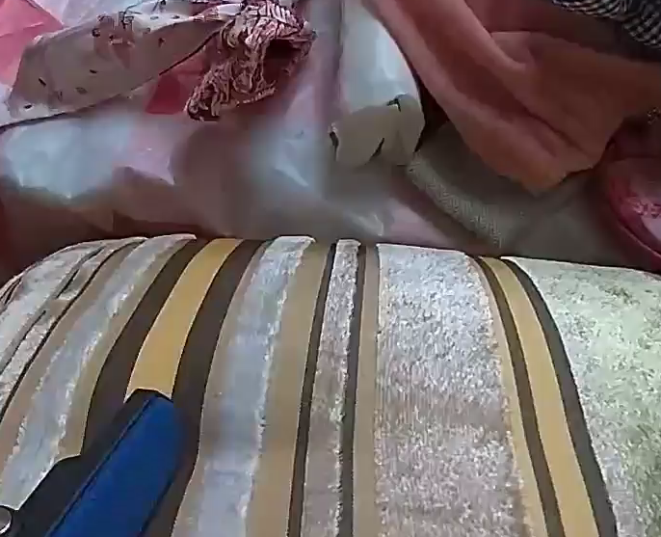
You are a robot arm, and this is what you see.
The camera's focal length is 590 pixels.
point x=143, y=352 vs point x=468, y=461 nearer camera: point x=468, y=461
range to the pink towel @ x=494, y=42: 209 millimetres
striped velvet cushion position in the image: x=417, y=486
closer: point x=516, y=0 or point x=70, y=288: point x=70, y=288
